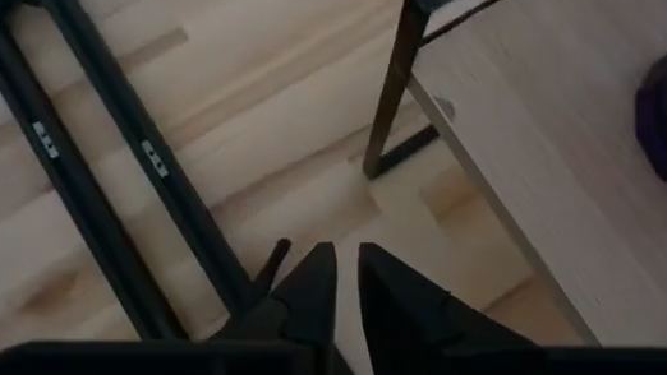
- Is the gap between the camera and the spot at pixel (541, 111) smaller than 6.6 cm?
- no
- Can you tell how far the spot at pixel (142, 109) is from the camera?
- around 26.9 cm
- Depth reading at the spot at pixel (608, 64)?
- around 15.7 cm
- Compute the depth of the spot at pixel (101, 77) in camera coordinates.
- around 27.1 cm
- Estimate, in the real 3D scene, the distance from the spot at pixel (610, 86) to the spot at pixel (608, 64).
- around 0.8 cm
- From this vantage point, how far off is the spot at pixel (544, 116)?
- around 15.1 cm
